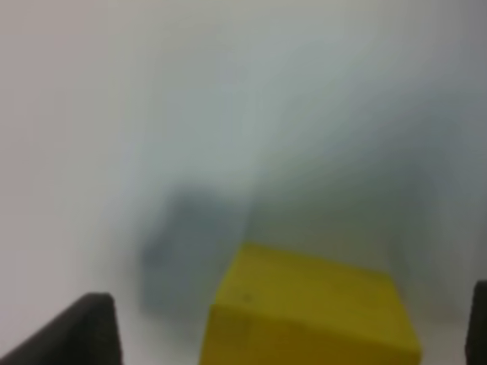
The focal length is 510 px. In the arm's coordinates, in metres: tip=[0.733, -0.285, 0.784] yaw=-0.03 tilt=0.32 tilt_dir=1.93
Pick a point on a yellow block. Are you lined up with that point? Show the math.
Yellow block: pixel (297, 319)
Where the gripper would land: (282, 311)
Offset right in the picture ≈ 0.005 m
Offset up in the picture ≈ 0.007 m
Picture right, in the arm's axes = (cos(yaw), sin(yaw)) = (cos(-0.03), sin(-0.03)) = (1.000, -0.030)
Picture up, in the arm's axes = (-sin(yaw), cos(yaw)) = (0.030, 1.000)
Move = offset right × picture right + offset up × picture up = 0.005 × (1.000, -0.030) + 0.007 × (0.030, 1.000) = (0.005, 0.007) m
New position = tip + move = (0.733, -0.285) + (0.005, 0.007) = (0.738, -0.278) m
Distance to move = √(0.005² + 0.007²) = 0.009 m
Lined up (within 0.02 m)? 0.009 < 0.02, so yes
